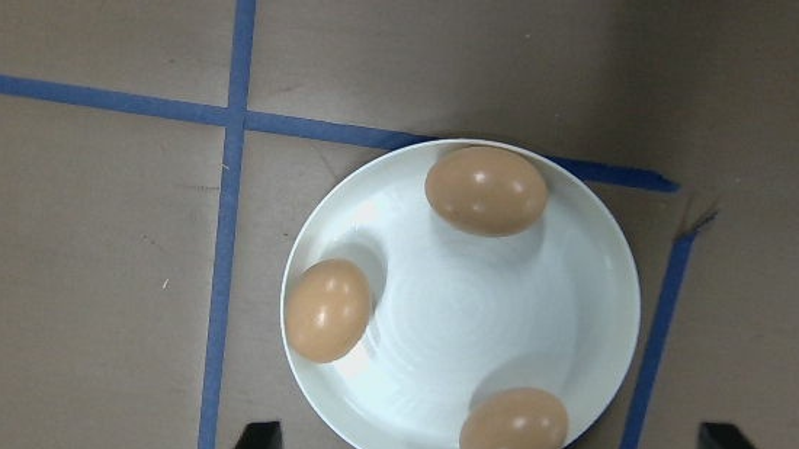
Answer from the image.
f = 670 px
Prompt: How broad is the brown egg near x=326, y=318? Give it in inches.
Response: 1.6 in.

